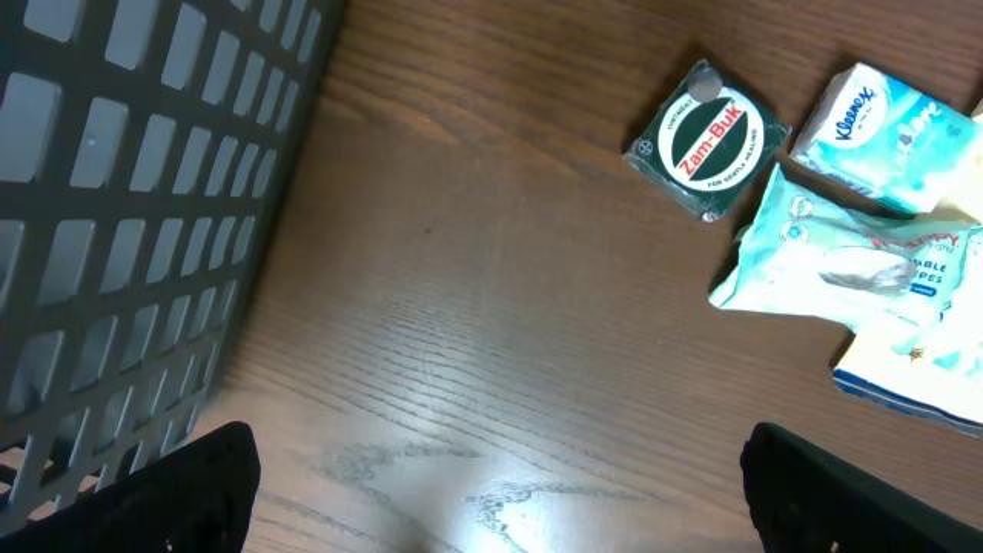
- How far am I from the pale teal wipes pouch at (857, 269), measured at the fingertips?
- Approximately 9.9 inches.
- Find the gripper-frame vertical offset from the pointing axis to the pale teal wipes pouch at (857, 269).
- Down: 1.5 inches.
